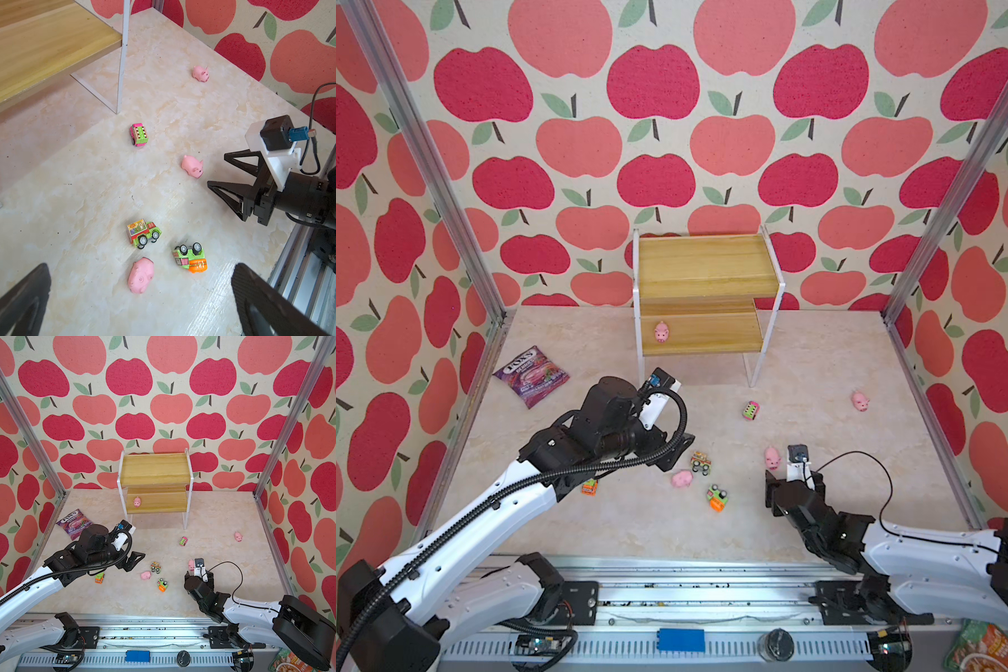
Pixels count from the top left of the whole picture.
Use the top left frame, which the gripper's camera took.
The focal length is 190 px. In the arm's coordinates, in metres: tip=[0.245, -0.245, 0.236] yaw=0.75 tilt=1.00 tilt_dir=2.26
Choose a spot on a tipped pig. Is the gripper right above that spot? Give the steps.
Tipped pig: pixel (141, 276)
Going straight down, the gripper lands at: (126, 279)
Error right in the picture ≈ 0.020 m
Error up in the picture ≈ 0.003 m
Picture right, in the arm's axes = (cos(yaw), sin(yaw)) = (cos(0.75), sin(0.75)) = (0.732, 0.682)
Picture up, in the arm's axes = (-sin(yaw), cos(yaw)) = (-0.682, 0.732)
Move = error right · picture right + error up · picture up = 0.020 · (0.732, 0.682) + 0.003 · (-0.682, 0.732) = (0.013, 0.016) m
New position = tip + move = (0.245, -0.245) + (0.013, 0.016) = (0.258, -0.229) m
Length of the move = √(0.013² + 0.016²) = 0.021 m
Lined up (within 0.02 m)? 0.021 ≥ 0.02, so no
